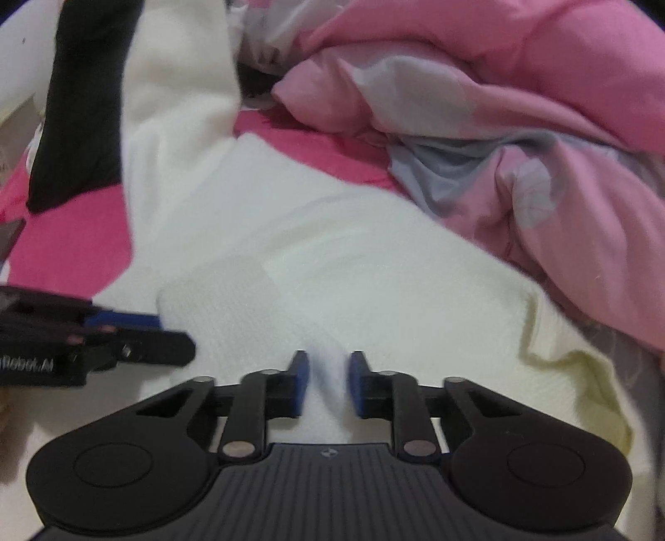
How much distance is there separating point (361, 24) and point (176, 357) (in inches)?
11.62

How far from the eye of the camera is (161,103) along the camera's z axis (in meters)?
0.243

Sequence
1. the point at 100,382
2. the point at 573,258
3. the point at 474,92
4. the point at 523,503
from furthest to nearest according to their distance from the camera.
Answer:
1. the point at 474,92
2. the point at 573,258
3. the point at 100,382
4. the point at 523,503

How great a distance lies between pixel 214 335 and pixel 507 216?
0.710 ft

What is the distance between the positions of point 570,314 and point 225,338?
218 millimetres

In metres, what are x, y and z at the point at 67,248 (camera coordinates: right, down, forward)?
(-0.216, -0.031, 0.186)

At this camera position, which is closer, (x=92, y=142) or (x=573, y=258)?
(x=573, y=258)

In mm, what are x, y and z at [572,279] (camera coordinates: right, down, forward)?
(154, -4, 154)

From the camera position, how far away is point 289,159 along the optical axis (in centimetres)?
25.6

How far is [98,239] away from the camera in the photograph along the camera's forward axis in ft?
0.643

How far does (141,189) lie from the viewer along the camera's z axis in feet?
0.690

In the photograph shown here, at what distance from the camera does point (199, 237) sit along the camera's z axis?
19.6 centimetres

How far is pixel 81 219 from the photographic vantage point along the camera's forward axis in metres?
0.206

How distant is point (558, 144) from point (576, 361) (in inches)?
5.60

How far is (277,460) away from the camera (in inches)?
2.14

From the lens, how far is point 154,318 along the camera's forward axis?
0.153 m

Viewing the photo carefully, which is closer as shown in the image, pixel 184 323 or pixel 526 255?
pixel 184 323

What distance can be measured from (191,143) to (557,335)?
345 mm

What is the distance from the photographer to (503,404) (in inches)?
2.79

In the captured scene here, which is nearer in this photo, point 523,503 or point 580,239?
point 523,503

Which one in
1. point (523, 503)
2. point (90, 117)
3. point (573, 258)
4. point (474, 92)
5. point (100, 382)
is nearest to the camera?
point (523, 503)

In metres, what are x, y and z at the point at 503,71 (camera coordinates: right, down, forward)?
(0.135, -0.167, 0.172)

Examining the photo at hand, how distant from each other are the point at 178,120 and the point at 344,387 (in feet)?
0.946
